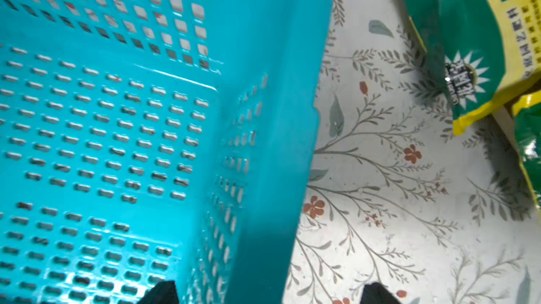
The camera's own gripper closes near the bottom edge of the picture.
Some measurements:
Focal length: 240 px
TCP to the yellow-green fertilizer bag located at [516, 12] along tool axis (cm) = 12
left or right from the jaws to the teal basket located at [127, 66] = left
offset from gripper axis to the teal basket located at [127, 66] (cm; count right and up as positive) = -10, 7
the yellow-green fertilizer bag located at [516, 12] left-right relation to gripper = right
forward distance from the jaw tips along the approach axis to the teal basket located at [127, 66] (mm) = 105
